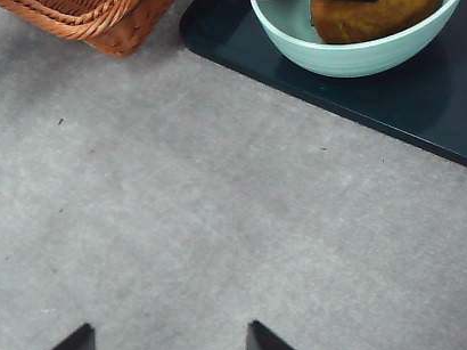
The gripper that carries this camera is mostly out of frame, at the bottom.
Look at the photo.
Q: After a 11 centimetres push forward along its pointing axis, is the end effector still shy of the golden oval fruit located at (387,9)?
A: yes
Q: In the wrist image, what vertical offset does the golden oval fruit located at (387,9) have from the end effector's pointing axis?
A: Moving 7.5 centimetres up aligns it.
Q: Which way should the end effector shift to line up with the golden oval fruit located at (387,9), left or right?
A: Pretty sure it's right.
